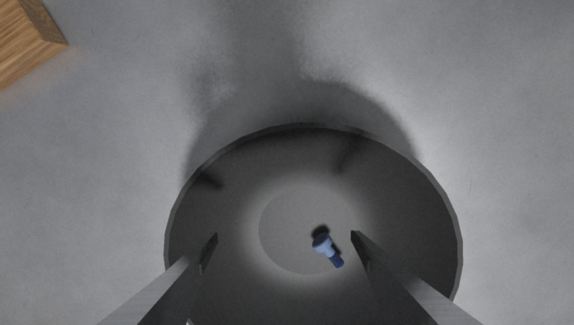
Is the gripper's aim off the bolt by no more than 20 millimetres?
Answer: No
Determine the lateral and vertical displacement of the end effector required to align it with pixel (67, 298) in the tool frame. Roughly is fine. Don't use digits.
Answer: Left: one hundred ninety-four millimetres, down: ninety-eight millimetres
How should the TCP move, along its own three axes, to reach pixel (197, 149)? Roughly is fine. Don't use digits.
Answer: Left: sixty-four millimetres, up: thirty-eight millimetres, forward: sixty-one millimetres
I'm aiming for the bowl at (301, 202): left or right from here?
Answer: Right
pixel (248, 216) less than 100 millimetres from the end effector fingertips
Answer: Yes
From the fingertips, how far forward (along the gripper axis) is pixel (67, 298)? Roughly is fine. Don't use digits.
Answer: Seventy-four millimetres
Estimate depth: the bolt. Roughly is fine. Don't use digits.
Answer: One hundred eighty-seven millimetres
